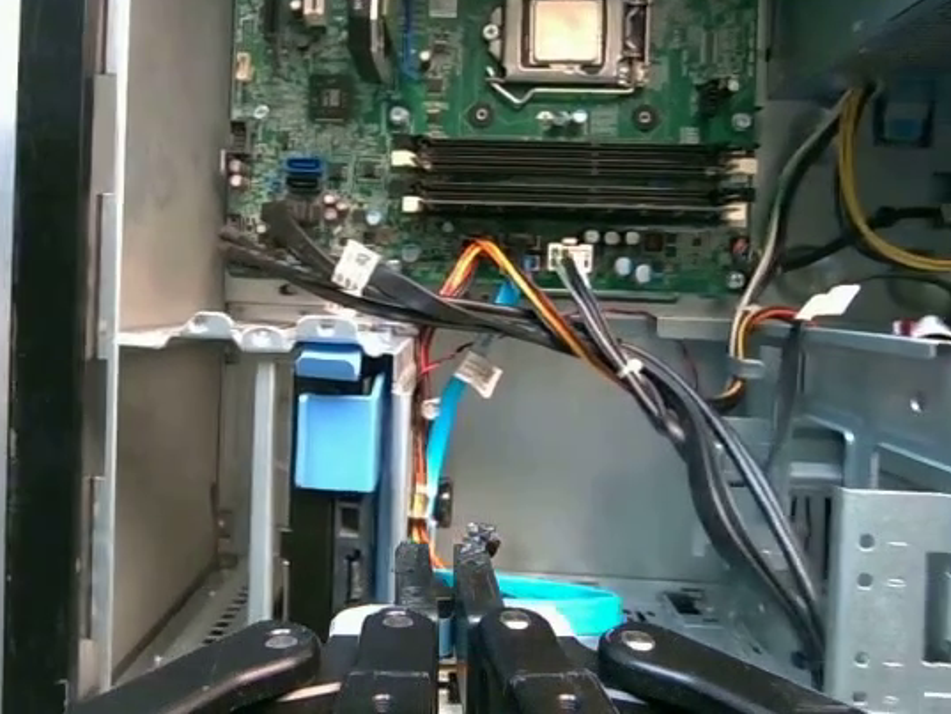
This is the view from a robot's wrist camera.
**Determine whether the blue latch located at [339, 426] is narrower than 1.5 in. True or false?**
true

